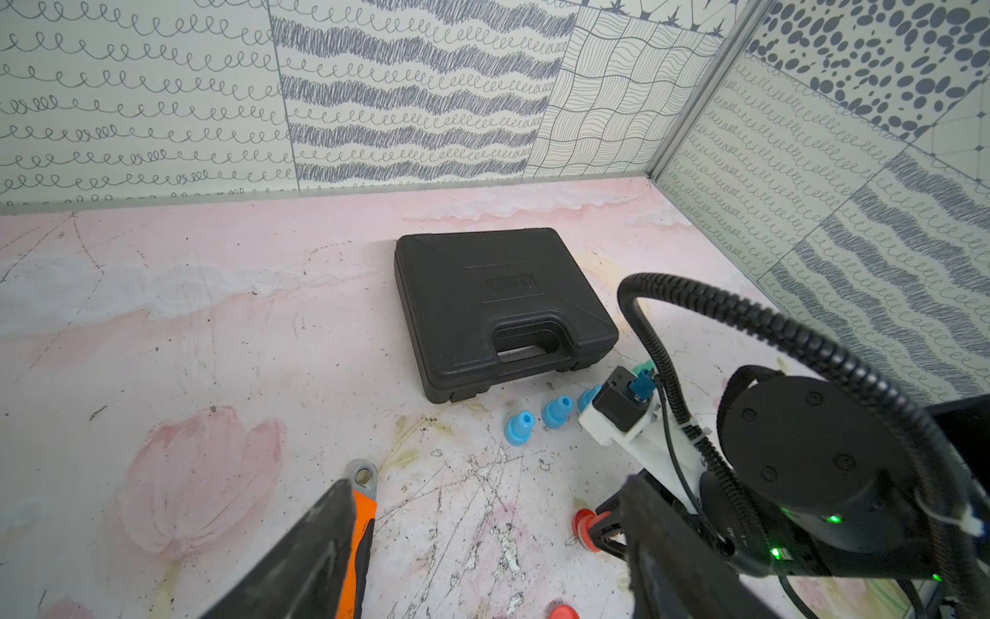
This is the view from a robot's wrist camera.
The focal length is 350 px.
What lateral offset do the fingertips have to make up to be aligned with the black case at <496, 291>? (in centimeters)
right: 1.0
Along the gripper's forward direction, how far do the fingertips have left to the black case at <496, 291>? (in centimeters) Number only.
29.6
